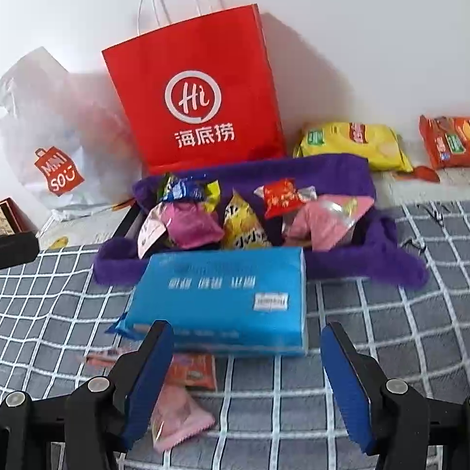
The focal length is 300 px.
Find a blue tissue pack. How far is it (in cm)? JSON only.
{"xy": [222, 302], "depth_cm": 23.6}
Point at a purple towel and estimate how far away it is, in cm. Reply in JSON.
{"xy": [376, 258], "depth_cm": 26.8}
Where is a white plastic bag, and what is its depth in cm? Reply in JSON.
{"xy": [69, 149], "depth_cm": 40.7}
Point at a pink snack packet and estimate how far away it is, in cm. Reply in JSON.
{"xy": [177, 416], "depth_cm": 20.9}
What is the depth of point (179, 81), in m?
0.37
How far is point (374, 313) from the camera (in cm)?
26.0
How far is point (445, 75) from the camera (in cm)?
38.4
